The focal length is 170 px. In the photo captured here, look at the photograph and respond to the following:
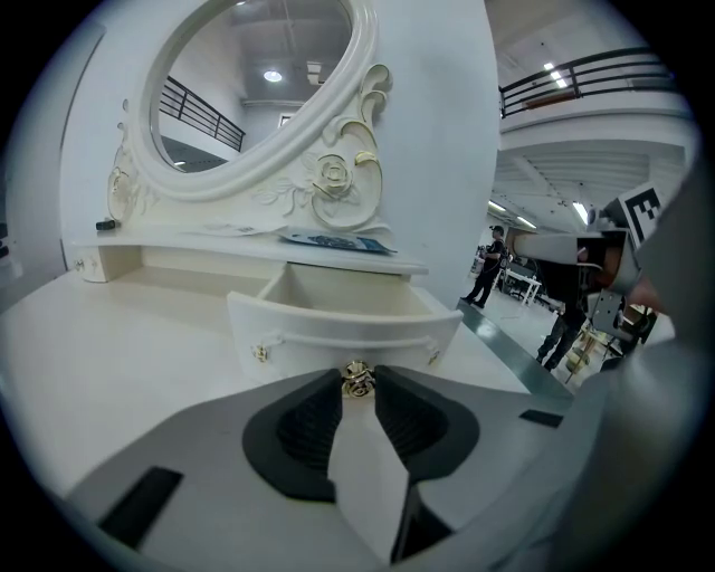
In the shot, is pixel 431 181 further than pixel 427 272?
Yes

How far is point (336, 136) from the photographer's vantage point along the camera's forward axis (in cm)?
21.6

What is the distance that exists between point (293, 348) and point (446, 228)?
40.7 cm

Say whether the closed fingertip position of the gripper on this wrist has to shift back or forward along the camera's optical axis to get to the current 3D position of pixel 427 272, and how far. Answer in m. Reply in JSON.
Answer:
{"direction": "forward", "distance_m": 0.079}

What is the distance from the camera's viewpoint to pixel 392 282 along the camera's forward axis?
183 mm

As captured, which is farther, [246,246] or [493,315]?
[493,315]

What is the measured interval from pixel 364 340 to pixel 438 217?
1.193 feet

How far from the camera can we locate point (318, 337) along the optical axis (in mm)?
97

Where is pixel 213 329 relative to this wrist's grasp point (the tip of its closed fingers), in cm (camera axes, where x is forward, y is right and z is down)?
(4.3, -16.8, -0.1)

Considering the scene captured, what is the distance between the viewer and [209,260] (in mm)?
249

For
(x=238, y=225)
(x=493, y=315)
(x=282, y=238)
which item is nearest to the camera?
(x=282, y=238)

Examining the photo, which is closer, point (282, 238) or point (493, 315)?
point (282, 238)

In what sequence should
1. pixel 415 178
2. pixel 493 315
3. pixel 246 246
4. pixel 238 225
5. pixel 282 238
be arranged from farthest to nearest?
1. pixel 493 315
2. pixel 415 178
3. pixel 238 225
4. pixel 282 238
5. pixel 246 246

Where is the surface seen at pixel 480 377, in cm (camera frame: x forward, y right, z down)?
(15.4, 14.4, 11.0)

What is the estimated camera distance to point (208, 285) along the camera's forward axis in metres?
0.221

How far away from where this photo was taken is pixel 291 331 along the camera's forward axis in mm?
97

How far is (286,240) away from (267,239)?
0.022m

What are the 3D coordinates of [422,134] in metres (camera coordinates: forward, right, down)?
(0.274, 0.140, -0.313)

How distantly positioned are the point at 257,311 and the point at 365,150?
0.282m

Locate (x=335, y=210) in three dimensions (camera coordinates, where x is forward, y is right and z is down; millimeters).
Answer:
(265, -35, -119)

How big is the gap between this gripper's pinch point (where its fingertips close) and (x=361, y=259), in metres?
0.096

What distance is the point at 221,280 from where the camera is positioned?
244mm

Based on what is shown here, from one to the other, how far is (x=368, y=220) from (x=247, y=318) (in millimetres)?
237

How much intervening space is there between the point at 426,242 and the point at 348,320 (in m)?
0.341

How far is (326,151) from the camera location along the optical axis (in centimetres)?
22.5

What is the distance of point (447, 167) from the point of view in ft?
1.015

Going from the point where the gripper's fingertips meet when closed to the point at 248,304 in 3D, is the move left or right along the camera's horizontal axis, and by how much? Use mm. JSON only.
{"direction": "left", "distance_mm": 78}
